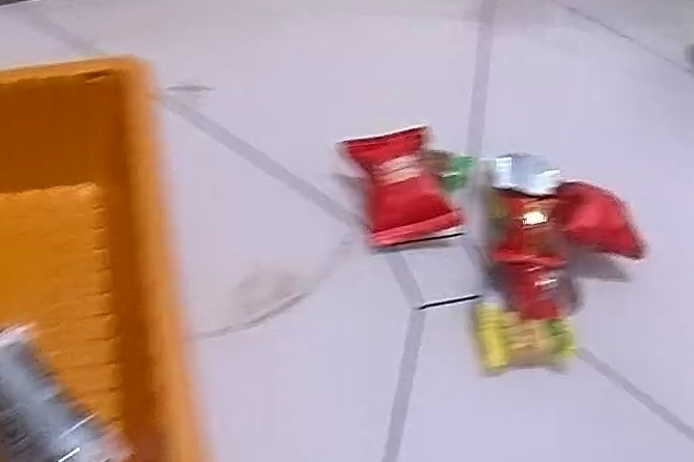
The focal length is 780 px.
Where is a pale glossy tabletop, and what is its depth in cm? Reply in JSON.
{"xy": [688, 330], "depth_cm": 39.3}
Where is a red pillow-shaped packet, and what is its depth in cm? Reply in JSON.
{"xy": [404, 188], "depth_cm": 40.5}
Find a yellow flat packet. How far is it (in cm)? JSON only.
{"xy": [525, 339], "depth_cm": 36.2}
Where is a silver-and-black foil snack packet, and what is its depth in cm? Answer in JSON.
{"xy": [30, 429], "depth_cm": 29.3}
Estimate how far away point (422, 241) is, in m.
0.416
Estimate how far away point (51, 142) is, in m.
0.397
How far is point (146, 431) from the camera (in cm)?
28.5
